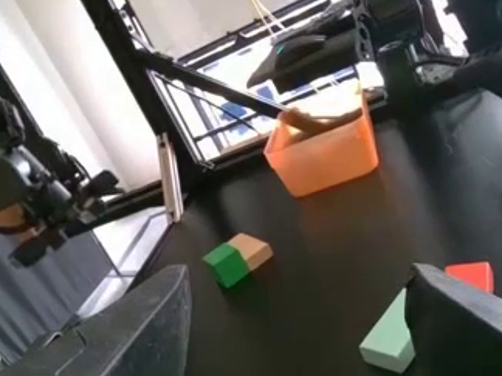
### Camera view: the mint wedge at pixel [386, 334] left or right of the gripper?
right

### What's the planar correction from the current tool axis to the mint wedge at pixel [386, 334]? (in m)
right 0.073 m, down 0.143 m

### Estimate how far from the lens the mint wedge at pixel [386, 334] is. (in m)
0.328 m

